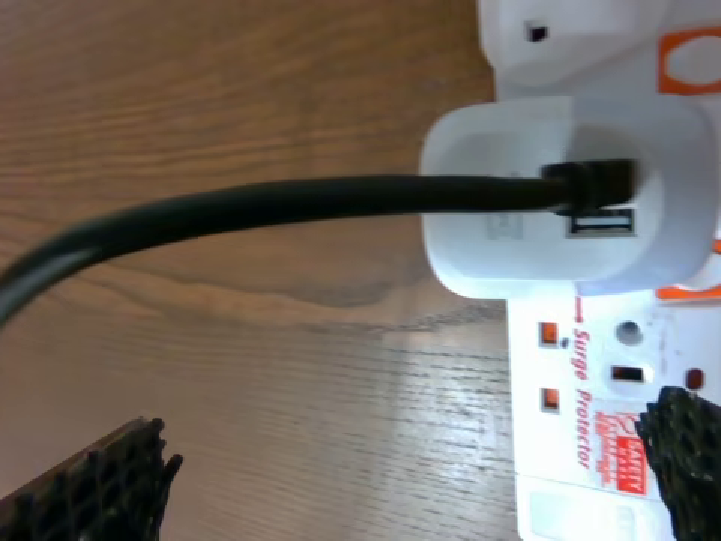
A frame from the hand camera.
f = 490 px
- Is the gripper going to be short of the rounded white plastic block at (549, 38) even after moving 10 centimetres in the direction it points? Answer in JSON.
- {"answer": false}
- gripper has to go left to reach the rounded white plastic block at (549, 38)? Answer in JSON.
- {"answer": false}
